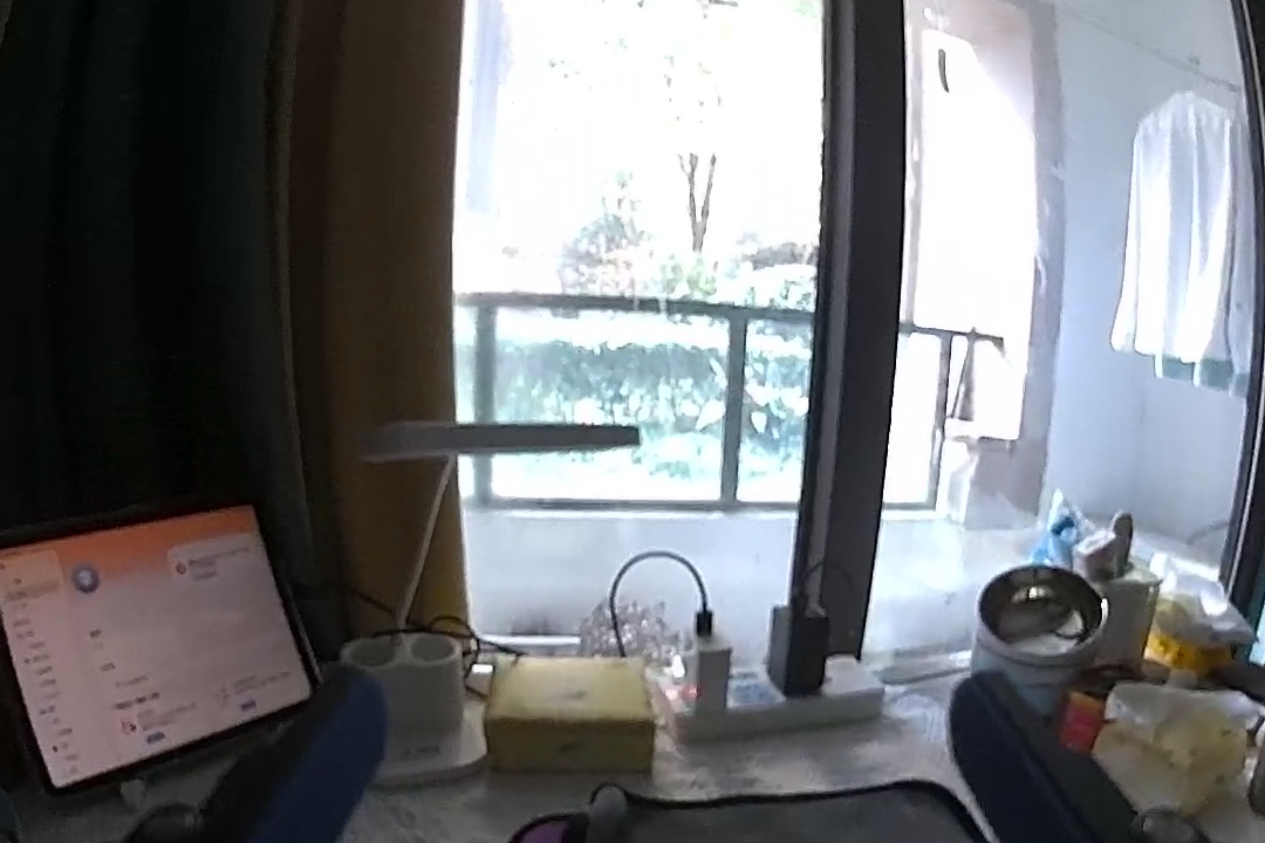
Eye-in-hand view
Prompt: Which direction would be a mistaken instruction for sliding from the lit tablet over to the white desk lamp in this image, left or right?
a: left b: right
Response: a: left

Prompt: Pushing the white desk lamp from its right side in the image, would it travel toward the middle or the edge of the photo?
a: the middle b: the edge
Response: b: the edge

